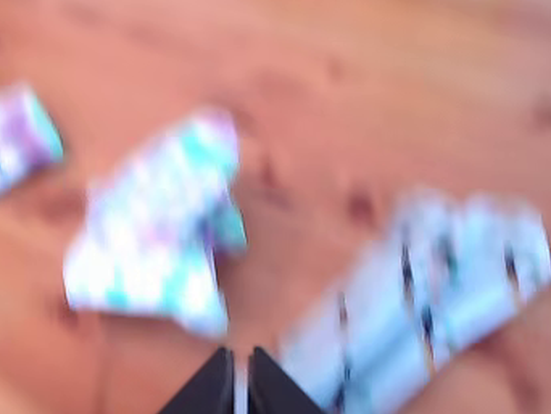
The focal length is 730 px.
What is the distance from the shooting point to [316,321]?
374 mm

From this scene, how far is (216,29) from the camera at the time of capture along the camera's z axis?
22.86 inches

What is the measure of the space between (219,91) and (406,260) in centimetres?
22.3

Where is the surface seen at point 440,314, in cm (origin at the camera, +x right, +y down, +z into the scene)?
(8.3, 5.4, 37.2)

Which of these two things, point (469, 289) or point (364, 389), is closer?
point (364, 389)

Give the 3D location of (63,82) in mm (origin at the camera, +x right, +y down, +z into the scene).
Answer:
(-160, -94, 544)

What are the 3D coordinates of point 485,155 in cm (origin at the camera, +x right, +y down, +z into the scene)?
(13.3, -3.3, 47.3)

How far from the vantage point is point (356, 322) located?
13.71 inches

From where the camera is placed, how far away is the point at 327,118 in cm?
50.3

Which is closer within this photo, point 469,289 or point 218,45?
point 469,289

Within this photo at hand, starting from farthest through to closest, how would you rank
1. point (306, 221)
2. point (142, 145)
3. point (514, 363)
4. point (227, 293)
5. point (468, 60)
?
point (468, 60) → point (142, 145) → point (306, 221) → point (227, 293) → point (514, 363)

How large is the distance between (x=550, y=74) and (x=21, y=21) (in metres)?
0.415

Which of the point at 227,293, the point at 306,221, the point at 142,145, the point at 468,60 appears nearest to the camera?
the point at 227,293

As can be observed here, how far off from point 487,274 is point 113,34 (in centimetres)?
35.6

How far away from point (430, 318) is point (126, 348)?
0.159 metres

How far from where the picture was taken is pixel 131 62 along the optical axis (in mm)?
557

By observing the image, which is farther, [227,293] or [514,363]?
[227,293]

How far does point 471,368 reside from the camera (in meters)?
0.371

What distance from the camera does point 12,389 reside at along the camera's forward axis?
371 millimetres

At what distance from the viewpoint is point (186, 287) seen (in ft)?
1.190

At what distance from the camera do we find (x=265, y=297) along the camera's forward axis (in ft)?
1.326

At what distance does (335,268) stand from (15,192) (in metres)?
0.215

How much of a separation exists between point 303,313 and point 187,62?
24.5cm
